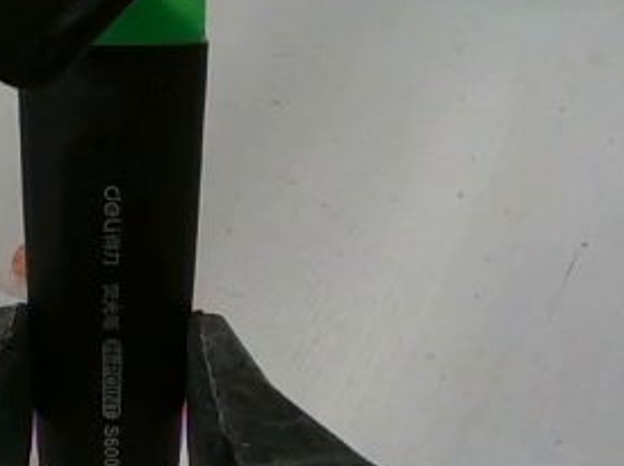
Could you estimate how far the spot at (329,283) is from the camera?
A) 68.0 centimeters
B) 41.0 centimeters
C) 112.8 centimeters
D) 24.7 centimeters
B)
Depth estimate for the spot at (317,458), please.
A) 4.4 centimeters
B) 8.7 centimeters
B)
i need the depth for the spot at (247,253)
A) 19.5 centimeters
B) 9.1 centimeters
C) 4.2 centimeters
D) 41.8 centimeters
D)
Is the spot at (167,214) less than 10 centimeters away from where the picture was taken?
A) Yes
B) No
B)
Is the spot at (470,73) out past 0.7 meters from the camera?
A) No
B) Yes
A)
